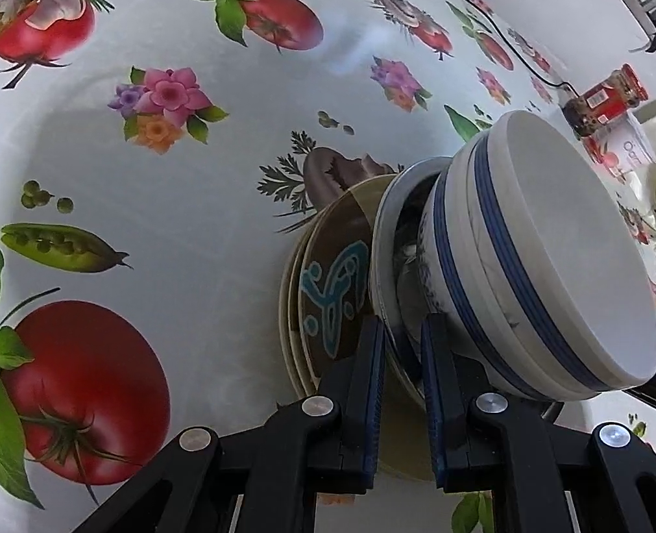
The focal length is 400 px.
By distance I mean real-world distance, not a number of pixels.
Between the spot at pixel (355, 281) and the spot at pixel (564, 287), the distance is 9.0 centimetres.
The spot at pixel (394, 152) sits 24.9 centimetres from the camera.
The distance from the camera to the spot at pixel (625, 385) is 9.3 centimetres.
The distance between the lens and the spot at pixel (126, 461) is 12.1 centimetres.
